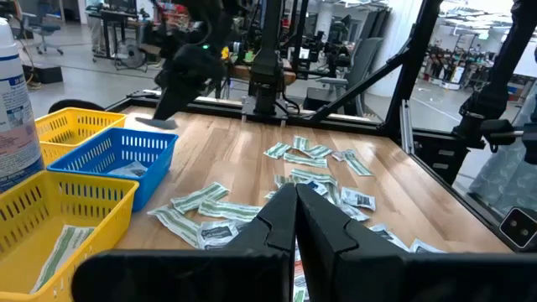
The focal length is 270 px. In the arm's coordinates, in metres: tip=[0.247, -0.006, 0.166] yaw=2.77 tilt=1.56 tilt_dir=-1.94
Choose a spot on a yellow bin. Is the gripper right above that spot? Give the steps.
Yellow bin: at (56, 200)
Spot straight below the gripper: below the picture
Offset right in the picture ~ -0.246 m
Offset up in the picture ~ 0.180 m
Picture right, in the arm's axes = (cos(yaw), sin(yaw)) = (cos(2.77), sin(2.77)) = (-0.932, 0.363)
Picture up, in the arm's axes = (-sin(yaw), cos(yaw)) = (-0.363, -0.932)
Move = offset right * picture right + offset up * picture up = -0.246 * (-0.932, 0.363) + 0.180 * (-0.363, -0.932) = (0.164, -0.257) m
New position = tip + move = (0.247, -0.006) + (0.164, -0.257) = (0.411, -0.263) m
Length of the move = sqrt(0.164**2 + (-0.257)**2) = 0.305 m
Lined up (within 0.02 m)? 0.305 >= 0.02, so no
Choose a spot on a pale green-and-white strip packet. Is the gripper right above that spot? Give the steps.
Pale green-and-white strip packet: at (185, 204)
Spot straight below the gripper: below the picture
Offset right in the picture ~ -0.109 m
Offset up in the picture ~ 0.232 m
Picture right, in the arm's axes = (cos(yaw), sin(yaw)) = (cos(2.77), sin(2.77)) = (-0.932, 0.363)
Picture up, in the arm's axes = (-sin(yaw), cos(yaw)) = (-0.363, -0.932)
Move = offset right * picture right + offset up * picture up = -0.109 * (-0.932, 0.363) + 0.232 * (-0.363, -0.932) = (0.017, -0.256) m
New position = tip + move = (0.247, -0.006) + (0.017, -0.256) = (0.264, -0.262) m
Length of the move = sqrt(0.017**2 + (-0.256)**2) = 0.257 m
Lined up (within 0.02 m)? 0.257 >= 0.02, so no
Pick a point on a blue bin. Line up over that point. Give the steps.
Blue bin: at (122, 146)
Spot straight below the gripper: below the picture
Offset right in the picture ~ -0.244 m
Offset up in the picture ~ 0.330 m
Picture right, in the arm's axes = (cos(yaw), sin(yaw)) = (cos(2.77), sin(2.77)) = (-0.932, 0.363)
Picture up, in the arm's axes = (-sin(yaw), cos(yaw)) = (-0.363, -0.932)
Move = offset right * picture right + offset up * picture up = -0.244 * (-0.932, 0.363) + 0.330 * (-0.363, -0.932) = (0.108, -0.396) m
New position = tip + move = (0.247, -0.006) + (0.108, -0.396) = (0.355, -0.402) m
Length of the move = sqrt(0.108**2 + (-0.396)**2) = 0.410 m
Lined up already (within 0.02 m)? 0.410 >= 0.02, so no
